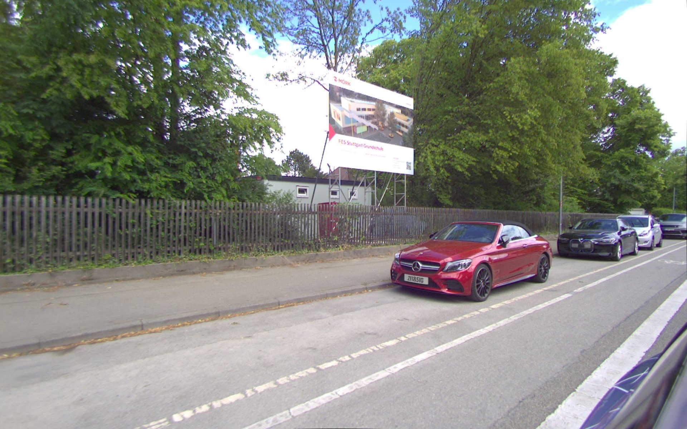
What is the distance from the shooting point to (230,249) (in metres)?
8.07

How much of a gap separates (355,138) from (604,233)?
911 centimetres

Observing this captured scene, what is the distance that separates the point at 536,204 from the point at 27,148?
73.2ft

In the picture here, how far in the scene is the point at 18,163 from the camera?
6.23 metres

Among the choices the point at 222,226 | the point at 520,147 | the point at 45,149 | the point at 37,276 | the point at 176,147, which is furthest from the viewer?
the point at 520,147

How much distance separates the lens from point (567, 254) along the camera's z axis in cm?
1333

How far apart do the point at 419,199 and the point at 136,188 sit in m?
14.4

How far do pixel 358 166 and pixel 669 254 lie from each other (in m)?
12.5

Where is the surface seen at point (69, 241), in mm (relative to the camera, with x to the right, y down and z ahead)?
(-4712, 518, 6202)

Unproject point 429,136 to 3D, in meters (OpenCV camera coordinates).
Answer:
(4.20, -3.31, 16.50)

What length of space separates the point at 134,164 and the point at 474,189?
13.5 m

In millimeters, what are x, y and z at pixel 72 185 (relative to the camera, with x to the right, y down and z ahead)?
(-5149, -469, 6866)

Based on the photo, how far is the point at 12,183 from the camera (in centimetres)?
633

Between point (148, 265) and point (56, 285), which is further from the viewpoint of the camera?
point (148, 265)

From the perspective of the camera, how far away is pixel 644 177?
99.6ft

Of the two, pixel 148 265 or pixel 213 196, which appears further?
pixel 213 196

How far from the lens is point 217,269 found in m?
7.75

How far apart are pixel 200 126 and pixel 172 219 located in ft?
7.21

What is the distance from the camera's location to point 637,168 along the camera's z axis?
30.3 meters

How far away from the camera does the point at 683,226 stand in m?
23.4

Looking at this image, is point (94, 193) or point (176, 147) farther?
point (176, 147)

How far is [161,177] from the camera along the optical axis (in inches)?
282

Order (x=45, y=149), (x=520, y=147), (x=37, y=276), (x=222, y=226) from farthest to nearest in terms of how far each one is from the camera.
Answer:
(x=520, y=147)
(x=222, y=226)
(x=45, y=149)
(x=37, y=276)
